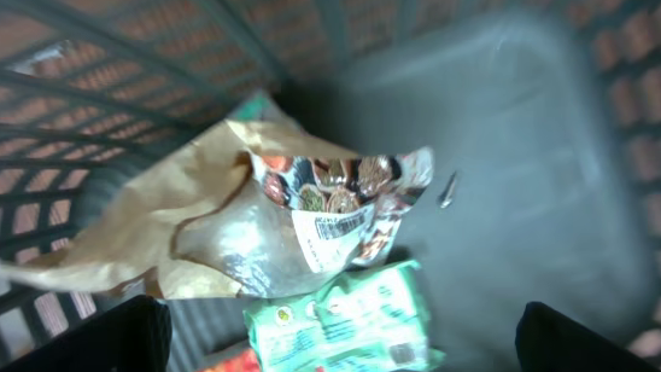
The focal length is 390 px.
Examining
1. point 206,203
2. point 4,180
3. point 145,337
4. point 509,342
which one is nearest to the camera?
point 145,337

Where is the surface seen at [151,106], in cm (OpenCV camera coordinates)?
(-9.1, -4.0, 20.0)

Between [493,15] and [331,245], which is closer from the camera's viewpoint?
[331,245]

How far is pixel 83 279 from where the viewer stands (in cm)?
17.3

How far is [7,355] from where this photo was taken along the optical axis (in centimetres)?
21.6

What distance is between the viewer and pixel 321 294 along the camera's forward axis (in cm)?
24.9

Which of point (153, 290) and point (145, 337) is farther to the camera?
point (153, 290)

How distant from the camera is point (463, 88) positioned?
0.251 metres

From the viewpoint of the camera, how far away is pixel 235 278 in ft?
0.780

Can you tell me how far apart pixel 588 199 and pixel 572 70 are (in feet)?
0.277

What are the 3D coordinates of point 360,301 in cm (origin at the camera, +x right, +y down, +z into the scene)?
(1.9, 7.2, 24.7)

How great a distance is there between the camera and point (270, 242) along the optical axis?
224 millimetres

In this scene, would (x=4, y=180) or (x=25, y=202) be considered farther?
(x=25, y=202)

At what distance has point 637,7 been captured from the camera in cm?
18.7

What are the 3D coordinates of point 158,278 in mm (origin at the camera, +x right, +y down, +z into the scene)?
(-98, 52, 225)

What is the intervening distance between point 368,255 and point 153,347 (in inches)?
7.01

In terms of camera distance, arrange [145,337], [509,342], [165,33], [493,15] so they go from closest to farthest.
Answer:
[145,337] → [165,33] → [493,15] → [509,342]

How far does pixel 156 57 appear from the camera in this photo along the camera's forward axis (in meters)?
0.155

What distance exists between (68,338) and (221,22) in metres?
0.116

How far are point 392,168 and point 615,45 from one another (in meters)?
0.161

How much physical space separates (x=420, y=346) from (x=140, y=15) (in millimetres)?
232

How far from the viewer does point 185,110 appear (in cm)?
22.1

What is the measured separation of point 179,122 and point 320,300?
13.9 centimetres
